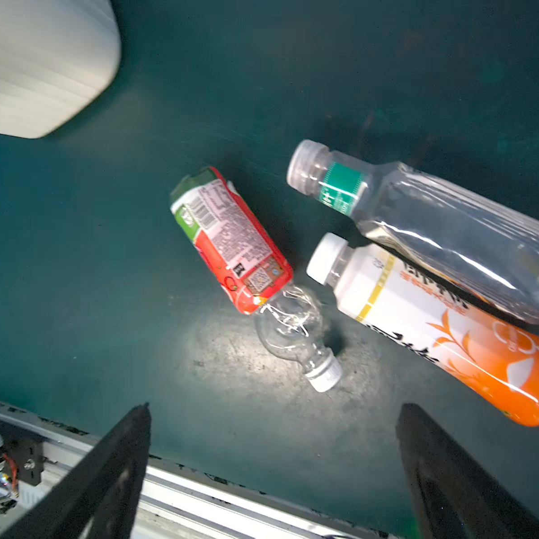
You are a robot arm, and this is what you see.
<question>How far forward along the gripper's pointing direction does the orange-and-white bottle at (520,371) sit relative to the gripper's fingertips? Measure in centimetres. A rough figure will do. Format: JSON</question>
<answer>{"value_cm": 9}</answer>
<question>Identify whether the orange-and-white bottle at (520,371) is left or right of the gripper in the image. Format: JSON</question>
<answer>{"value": "right"}</answer>
